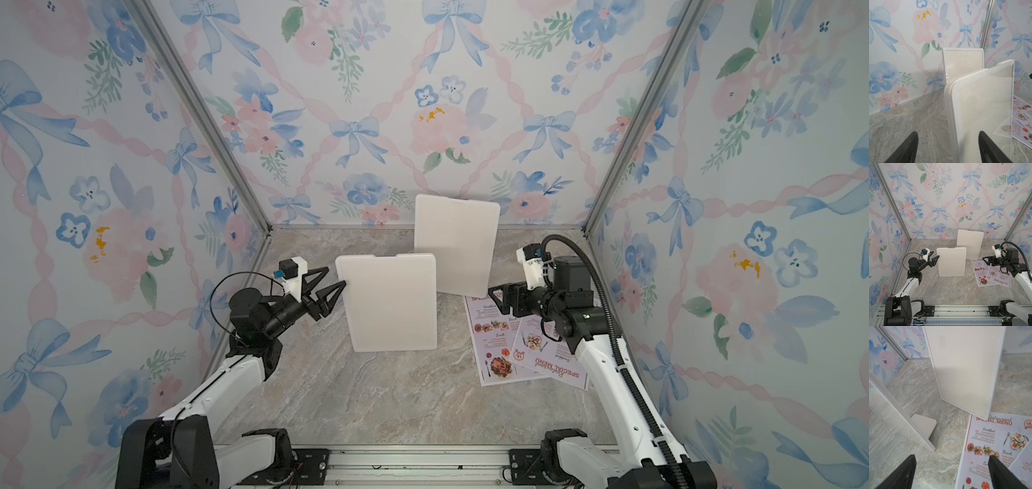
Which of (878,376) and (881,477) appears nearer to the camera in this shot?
(881,477)

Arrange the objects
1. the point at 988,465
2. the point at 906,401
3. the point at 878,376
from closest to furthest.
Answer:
1. the point at 988,465
2. the point at 906,401
3. the point at 878,376

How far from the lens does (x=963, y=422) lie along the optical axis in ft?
1.181

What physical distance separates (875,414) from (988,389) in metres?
0.698

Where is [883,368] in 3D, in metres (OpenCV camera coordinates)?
(-0.512, -0.279, 0.726)

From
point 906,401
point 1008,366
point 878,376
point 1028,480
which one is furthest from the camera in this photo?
point 878,376

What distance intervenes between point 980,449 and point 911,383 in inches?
21.55

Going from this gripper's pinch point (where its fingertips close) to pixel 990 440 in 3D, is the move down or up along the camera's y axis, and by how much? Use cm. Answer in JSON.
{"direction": "down", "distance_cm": 5.1}

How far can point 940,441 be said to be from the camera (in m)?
0.362

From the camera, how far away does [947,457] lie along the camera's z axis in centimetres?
32.7

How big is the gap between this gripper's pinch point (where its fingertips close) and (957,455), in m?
0.246

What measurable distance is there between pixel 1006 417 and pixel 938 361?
29.2 cm

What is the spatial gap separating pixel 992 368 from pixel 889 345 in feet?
2.781

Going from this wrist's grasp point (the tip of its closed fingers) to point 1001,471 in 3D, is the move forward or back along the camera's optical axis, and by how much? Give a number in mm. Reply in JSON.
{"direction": "back", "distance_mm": 27}

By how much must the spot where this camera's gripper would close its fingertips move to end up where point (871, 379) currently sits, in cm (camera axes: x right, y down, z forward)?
(-13.6, -9.4, 6.3)

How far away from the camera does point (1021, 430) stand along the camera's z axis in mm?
273

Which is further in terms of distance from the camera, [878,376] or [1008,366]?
[878,376]

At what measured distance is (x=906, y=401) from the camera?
55.4 centimetres

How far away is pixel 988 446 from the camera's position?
290mm

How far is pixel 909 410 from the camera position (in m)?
0.509

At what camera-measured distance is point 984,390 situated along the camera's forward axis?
0.838 ft

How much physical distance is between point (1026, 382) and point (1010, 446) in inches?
9.11

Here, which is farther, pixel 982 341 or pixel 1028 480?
pixel 1028 480

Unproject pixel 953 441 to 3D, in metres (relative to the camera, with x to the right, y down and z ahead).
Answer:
(0.013, 0.120, 0.341)

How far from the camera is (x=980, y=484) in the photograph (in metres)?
0.258

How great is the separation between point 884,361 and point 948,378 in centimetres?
67.4

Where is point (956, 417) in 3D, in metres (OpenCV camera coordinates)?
(0.025, 0.038, 0.383)
